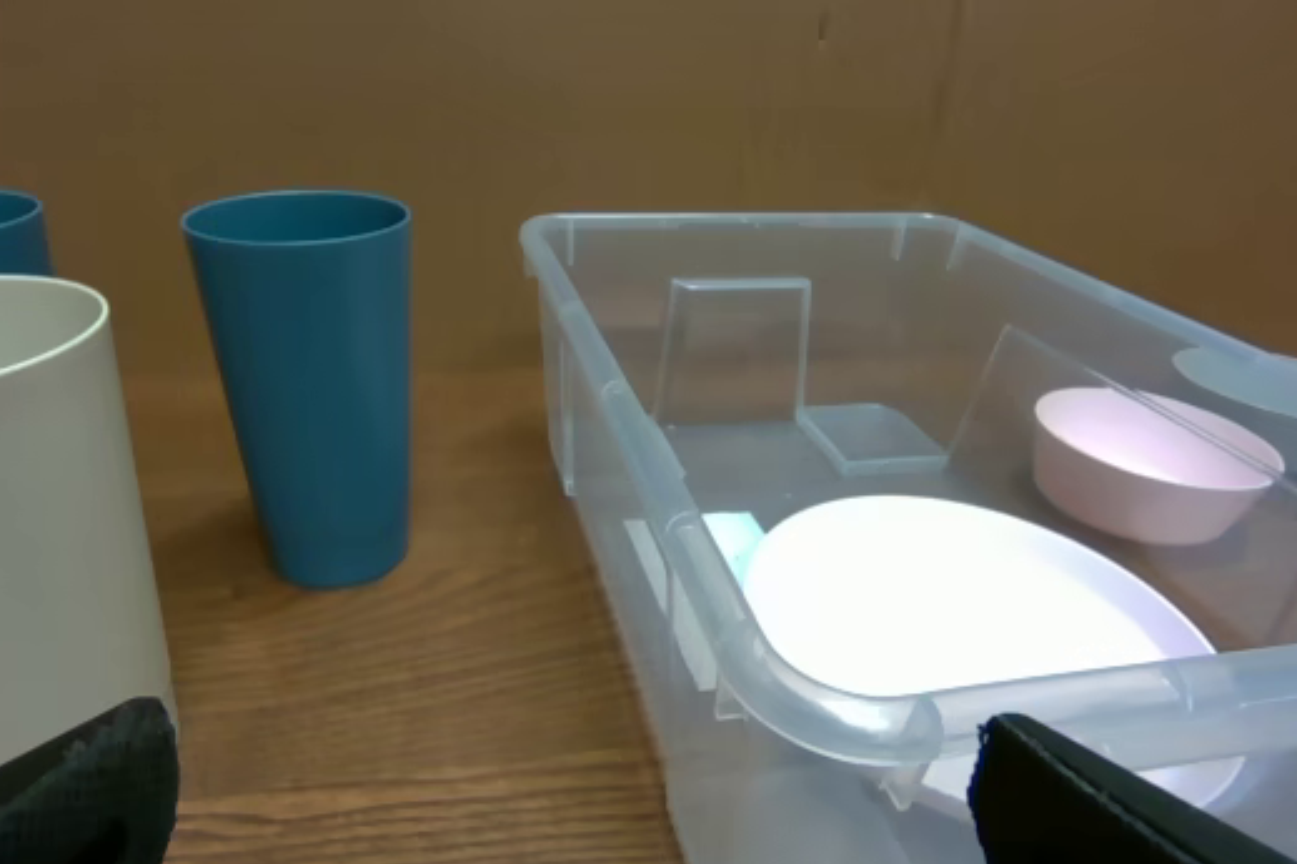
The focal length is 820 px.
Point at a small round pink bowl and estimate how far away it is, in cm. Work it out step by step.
Position in the image: (1138, 477)
Edge pixels: (1034, 440), (1258, 496)
Span in pixels = sqrt((1258 - 1034)^2 + (496 - 440)^2) = 231 px
True span: about 11.0 cm
Depth = focal length * true span / span in pixels = 820 * 11.0 / 231 = 39.0 cm
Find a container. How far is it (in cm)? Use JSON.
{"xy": [809, 359], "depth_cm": 52.5}
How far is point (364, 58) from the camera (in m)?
0.502
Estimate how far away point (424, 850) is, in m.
0.265
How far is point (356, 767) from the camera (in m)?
0.293
